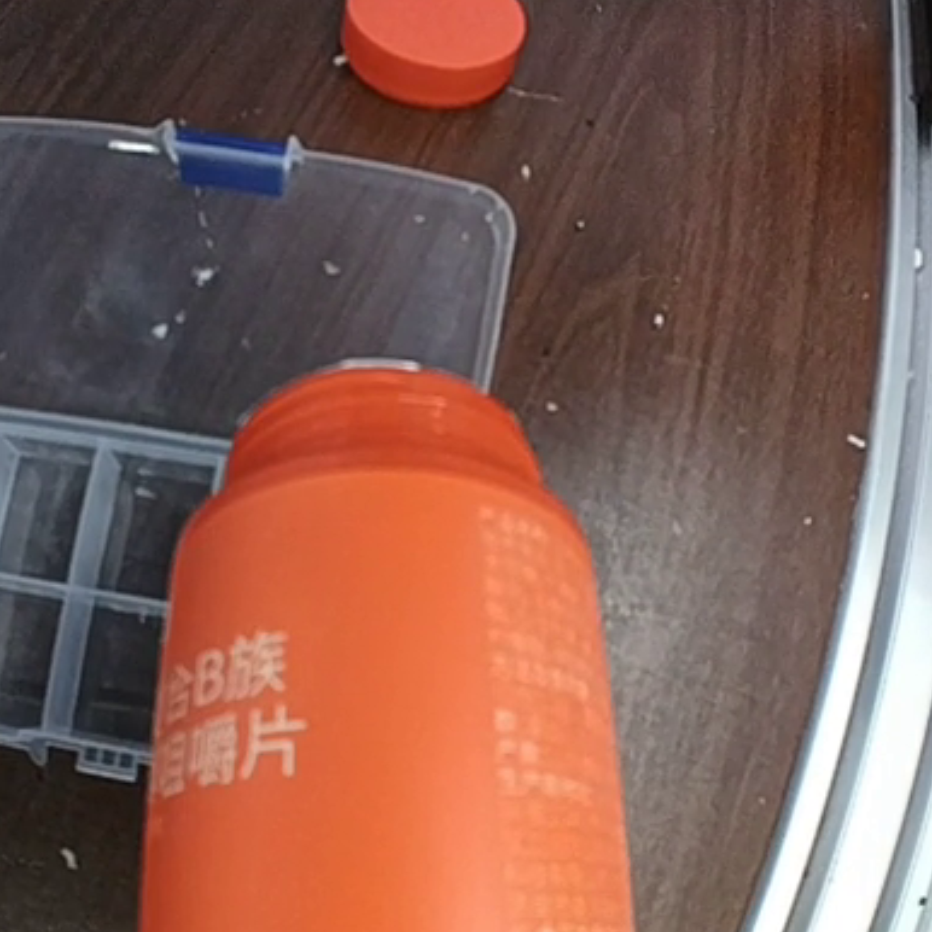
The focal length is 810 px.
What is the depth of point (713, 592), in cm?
18.8
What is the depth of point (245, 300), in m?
0.186
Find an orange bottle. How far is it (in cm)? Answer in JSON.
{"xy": [389, 916], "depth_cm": 5.8}
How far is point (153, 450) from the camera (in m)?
0.164
